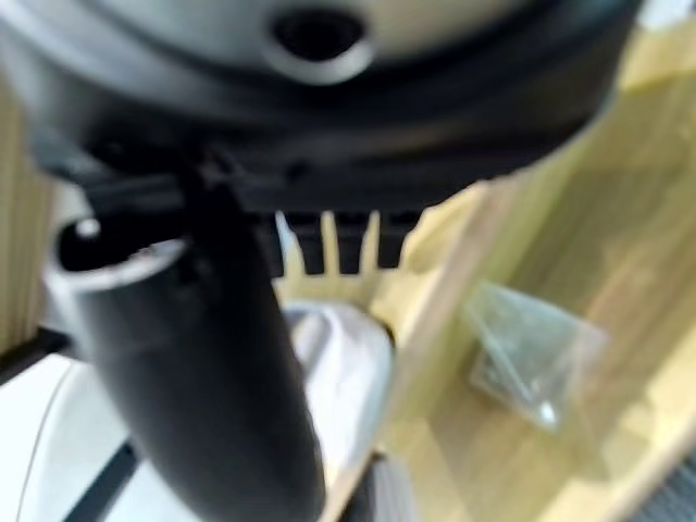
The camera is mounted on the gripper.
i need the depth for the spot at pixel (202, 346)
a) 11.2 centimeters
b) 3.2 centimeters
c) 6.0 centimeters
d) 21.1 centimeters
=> c
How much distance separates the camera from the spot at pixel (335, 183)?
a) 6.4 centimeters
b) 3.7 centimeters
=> a
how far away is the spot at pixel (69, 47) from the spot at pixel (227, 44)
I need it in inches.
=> 0.8 inches
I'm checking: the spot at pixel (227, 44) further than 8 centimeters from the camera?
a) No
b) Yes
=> a
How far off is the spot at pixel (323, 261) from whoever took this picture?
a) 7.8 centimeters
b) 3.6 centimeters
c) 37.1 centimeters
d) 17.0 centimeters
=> d
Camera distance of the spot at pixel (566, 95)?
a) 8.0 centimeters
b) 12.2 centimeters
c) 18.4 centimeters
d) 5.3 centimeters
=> d
